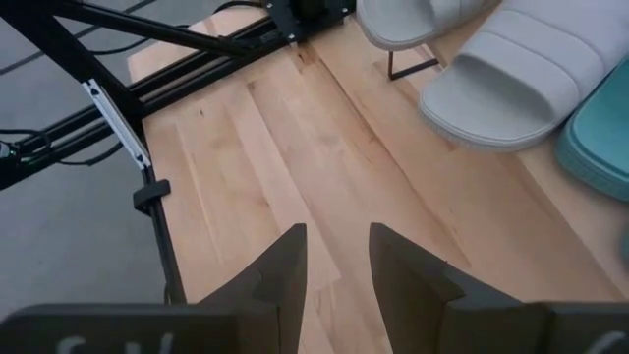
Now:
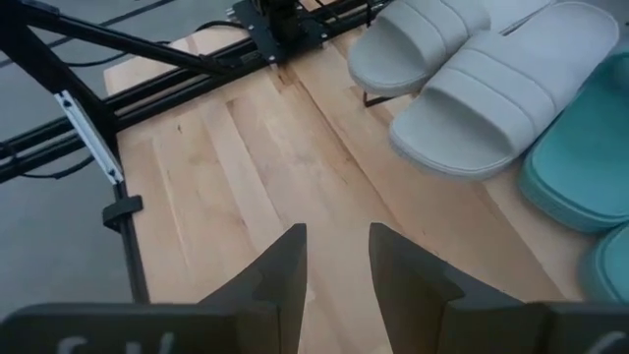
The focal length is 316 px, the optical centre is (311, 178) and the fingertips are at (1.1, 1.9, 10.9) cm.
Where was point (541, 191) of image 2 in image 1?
[583, 159]
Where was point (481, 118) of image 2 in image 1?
[519, 84]
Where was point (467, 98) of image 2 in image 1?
[504, 64]
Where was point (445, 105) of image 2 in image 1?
[479, 73]
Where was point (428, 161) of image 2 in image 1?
[462, 133]
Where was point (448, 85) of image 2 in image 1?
[483, 50]
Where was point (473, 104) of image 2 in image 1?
[510, 70]
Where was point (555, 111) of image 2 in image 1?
[604, 71]
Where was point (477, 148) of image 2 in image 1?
[514, 117]
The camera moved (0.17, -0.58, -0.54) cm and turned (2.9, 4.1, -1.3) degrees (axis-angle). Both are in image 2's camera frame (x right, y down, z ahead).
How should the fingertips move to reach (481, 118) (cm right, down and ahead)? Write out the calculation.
Same point in image 1: (519, 84)
Lens distortion: small
Corrected for the turn = (519, 84) rotated by (-2.9, -4.1, 1.3) degrees = (487, 109)
Parallax in y = 109 - 118 = -9 px, too small to triangulate
Depth ≈ 25.4 cm
Right of the camera = (x - centre x) * depth / focal length = (481 - 311) * 25.4 / 316 = 13.7 cm
Down from the camera = (y - centre y) * depth / focal length = (118 - 178) * 25.4 / 316 = -4.8 cm
From the fingertips = (right, down, depth) - fingertips = (13.7, -4.8, 25.4) - (1.1, 1.9, 10.9) = (12.6, -6.7, 14.5) cm
Is that point where the fingertips would close? no
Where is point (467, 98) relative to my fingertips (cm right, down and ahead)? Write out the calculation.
Same point in image 1: (504, 64)
Lens distortion: small
Corrected for the turn = (504, 64) rotated by (-2.9, -4.1, 1.3) degrees = (474, 90)
Parallax in y = 90 - 98 = -8 px, too small to triangulate
Depth ≈ 25.5 cm
Right of the camera = (x - centre x) * depth / focal length = (467 - 311) * 25.5 / 316 = 12.6 cm
Down from the camera = (y - centre y) * depth / focal length = (98 - 178) * 25.5 / 316 = -6.5 cm
From the fingertips = (right, down, depth) - fingertips = (12.6, -6.5, 25.5) - (1.1, 1.9, 10.9) = (11.5, -8.4, 14.6) cm
Is that point where the fingertips would close? no
